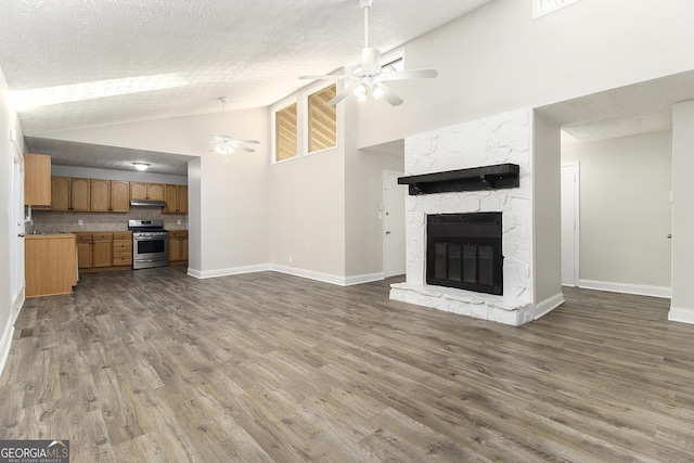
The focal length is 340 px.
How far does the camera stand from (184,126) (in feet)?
22.0

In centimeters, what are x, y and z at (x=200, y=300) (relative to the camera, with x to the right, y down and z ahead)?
(-215, 102, 496)

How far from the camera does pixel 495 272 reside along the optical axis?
416 centimetres

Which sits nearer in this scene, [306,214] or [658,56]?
[658,56]

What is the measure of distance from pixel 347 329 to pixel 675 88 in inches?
160

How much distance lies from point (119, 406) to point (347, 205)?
448 centimetres

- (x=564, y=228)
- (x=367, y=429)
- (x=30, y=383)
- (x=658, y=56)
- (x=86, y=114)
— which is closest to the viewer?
(x=367, y=429)

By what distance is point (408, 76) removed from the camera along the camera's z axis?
3.55 meters

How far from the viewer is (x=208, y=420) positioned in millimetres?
1939

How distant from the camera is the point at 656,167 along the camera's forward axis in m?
5.16

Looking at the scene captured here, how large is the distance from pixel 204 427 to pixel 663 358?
11.6 feet

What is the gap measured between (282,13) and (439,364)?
3434mm

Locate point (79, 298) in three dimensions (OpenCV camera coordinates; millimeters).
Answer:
(-4076, 1025, 5164)

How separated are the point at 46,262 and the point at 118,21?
4747 millimetres

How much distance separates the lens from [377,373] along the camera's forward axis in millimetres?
2535

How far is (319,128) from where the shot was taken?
6797mm

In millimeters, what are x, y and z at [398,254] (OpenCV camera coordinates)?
(1070, 473, 7035)

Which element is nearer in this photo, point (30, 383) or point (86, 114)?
point (30, 383)

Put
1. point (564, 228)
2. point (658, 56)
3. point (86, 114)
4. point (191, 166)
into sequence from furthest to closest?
point (191, 166)
point (564, 228)
point (86, 114)
point (658, 56)

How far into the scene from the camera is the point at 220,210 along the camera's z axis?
7223 millimetres

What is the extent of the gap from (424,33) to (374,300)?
3953 mm

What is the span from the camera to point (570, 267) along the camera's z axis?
5996mm

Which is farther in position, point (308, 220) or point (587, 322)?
point (308, 220)
